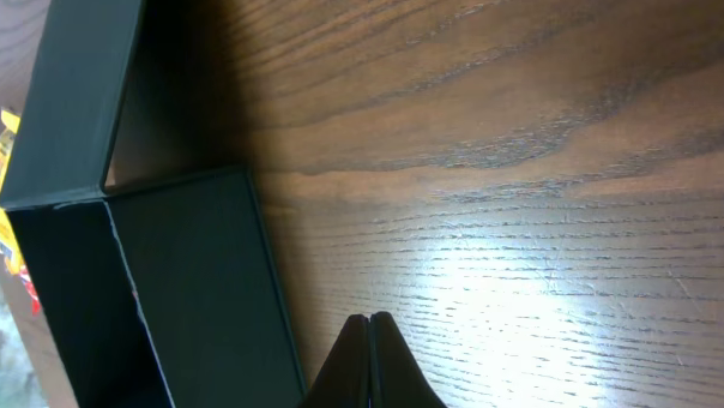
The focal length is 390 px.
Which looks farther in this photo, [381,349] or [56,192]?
[56,192]

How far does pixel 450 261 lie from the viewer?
17.1 centimetres

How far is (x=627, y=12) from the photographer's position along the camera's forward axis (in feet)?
0.371

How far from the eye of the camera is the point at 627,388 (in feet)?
0.465

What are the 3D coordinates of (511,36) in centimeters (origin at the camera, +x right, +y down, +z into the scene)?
(5.2, -5.8, 13.3)

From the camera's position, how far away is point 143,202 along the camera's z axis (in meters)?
0.194

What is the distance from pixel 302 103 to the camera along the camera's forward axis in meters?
0.197

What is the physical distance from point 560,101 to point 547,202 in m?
0.036

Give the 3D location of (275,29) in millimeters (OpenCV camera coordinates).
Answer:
(-44, -88, 194)

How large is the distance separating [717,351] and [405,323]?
0.387ft

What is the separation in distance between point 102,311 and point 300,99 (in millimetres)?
285

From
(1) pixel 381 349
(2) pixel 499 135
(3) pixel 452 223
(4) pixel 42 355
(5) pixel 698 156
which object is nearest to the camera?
(1) pixel 381 349

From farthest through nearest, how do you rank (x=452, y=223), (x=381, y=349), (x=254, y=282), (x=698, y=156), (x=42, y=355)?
(x=42, y=355), (x=254, y=282), (x=452, y=223), (x=698, y=156), (x=381, y=349)

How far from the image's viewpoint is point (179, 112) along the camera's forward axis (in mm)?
262

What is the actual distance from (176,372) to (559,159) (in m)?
0.208

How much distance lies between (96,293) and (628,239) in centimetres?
38.9

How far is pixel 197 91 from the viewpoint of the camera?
24.5cm

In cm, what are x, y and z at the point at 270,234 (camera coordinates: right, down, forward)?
(-5.6, 1.9, 24.0)

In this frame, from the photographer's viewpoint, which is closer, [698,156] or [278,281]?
[698,156]

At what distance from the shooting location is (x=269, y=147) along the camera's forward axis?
220mm

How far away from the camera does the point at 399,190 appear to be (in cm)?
17.7

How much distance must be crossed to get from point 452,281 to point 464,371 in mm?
46
